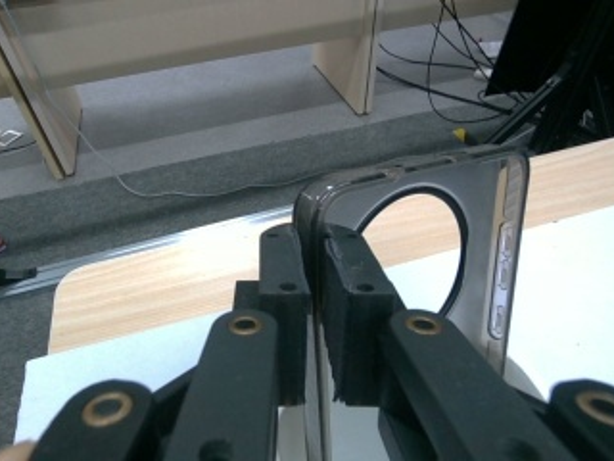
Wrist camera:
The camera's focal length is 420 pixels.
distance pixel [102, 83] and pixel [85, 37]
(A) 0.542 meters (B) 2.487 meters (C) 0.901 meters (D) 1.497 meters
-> (C) 0.901 meters
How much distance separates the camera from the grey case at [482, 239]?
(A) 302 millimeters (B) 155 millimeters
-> (B) 155 millimeters
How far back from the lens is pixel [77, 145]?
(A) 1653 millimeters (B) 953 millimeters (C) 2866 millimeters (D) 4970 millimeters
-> (A) 1653 millimeters
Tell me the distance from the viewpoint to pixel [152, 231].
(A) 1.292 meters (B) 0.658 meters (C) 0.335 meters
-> (A) 1.292 meters
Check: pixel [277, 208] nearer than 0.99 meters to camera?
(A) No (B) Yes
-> (A) No
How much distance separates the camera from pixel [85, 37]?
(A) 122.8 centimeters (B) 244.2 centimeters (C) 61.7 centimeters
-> (A) 122.8 centimeters
